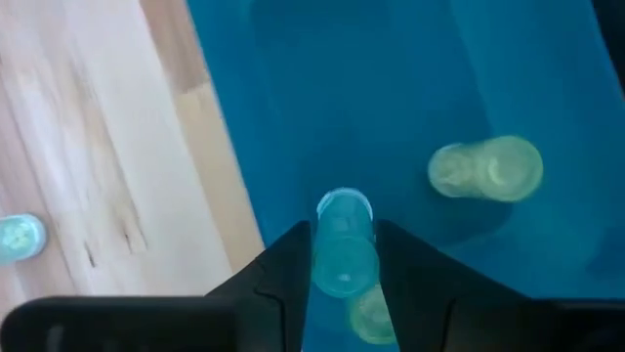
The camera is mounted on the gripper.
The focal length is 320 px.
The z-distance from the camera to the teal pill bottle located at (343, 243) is 93 mm.
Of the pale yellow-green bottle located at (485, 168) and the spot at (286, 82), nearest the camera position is the pale yellow-green bottle located at (485, 168).
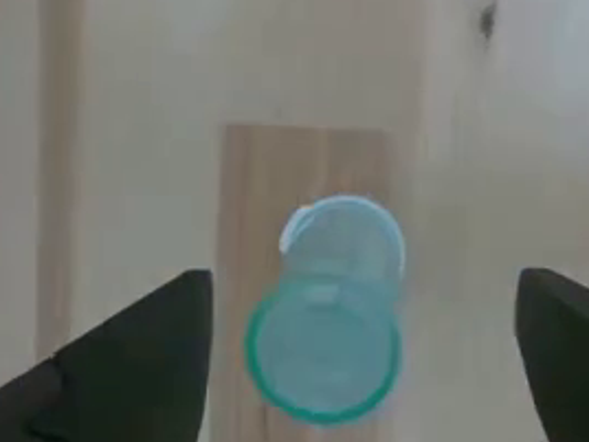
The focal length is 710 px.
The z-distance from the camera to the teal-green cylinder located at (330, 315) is 102 mm.
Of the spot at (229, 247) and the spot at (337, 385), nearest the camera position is the spot at (337, 385).
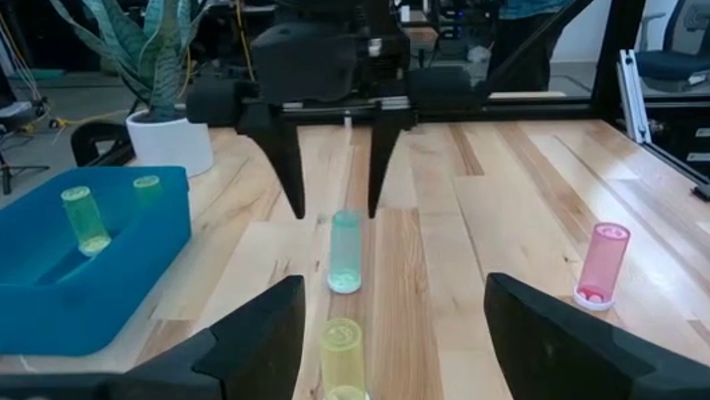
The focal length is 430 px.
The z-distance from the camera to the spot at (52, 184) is 398 mm.
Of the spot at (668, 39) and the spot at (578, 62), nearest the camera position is the spot at (668, 39).
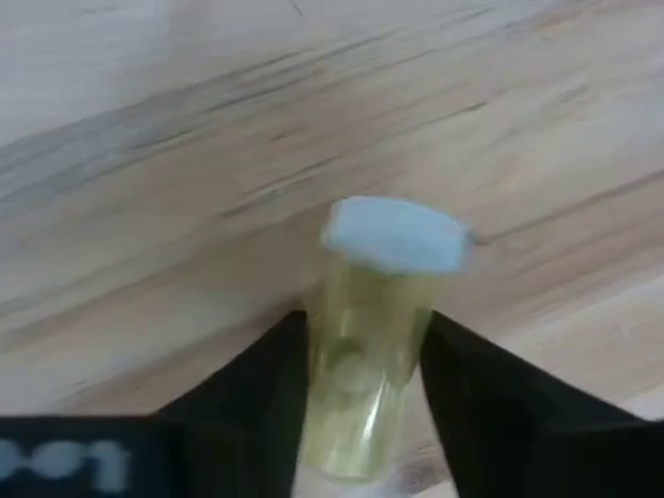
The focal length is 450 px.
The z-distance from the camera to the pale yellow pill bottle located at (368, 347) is 97 mm.
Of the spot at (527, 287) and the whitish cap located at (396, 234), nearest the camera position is the whitish cap located at (396, 234).
